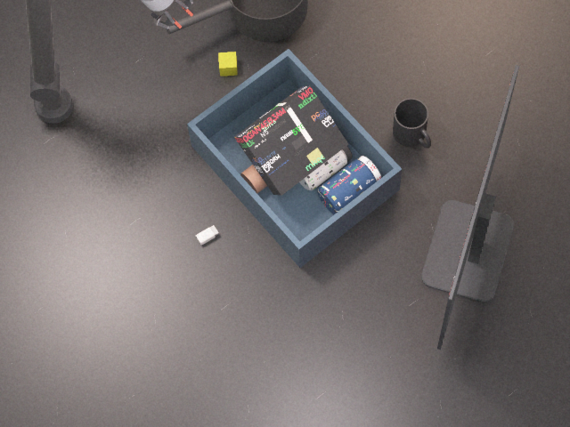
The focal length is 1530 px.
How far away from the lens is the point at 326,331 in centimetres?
342.4

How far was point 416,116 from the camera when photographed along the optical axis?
11.810 ft

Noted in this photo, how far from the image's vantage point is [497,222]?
11.485 ft

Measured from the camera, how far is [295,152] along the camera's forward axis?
11.244 feet

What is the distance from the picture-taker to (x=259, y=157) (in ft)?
11.157

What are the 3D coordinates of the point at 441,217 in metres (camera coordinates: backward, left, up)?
(-3.509, -0.358, -0.009)

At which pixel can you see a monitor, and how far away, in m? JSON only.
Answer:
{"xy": [481, 250], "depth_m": 3.384}

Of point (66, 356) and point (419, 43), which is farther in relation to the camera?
point (419, 43)

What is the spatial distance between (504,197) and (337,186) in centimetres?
39.3

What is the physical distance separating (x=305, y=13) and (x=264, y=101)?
0.252 metres

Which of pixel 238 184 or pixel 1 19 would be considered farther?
pixel 1 19

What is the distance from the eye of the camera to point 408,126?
360.5 centimetres

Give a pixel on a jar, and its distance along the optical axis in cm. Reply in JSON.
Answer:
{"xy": [348, 184], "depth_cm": 346.7}

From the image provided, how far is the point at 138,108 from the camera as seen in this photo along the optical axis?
364.6 centimetres

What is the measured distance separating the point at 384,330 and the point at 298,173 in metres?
0.401

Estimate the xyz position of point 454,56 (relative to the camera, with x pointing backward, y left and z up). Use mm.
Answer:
(-3676, -407, 377)

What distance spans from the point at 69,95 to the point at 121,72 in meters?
0.142

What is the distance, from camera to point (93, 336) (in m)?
3.434
